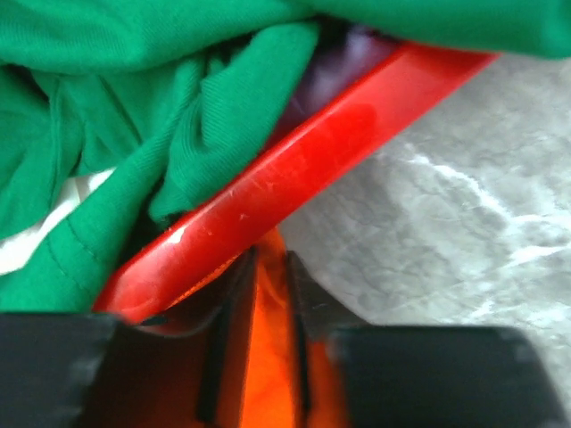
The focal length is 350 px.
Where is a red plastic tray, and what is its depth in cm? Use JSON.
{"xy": [417, 76], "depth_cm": 7.1}
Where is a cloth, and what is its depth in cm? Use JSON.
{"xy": [171, 94], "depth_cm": 9.1}
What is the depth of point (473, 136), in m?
0.15
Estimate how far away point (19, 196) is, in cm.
13.8
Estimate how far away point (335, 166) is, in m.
0.07
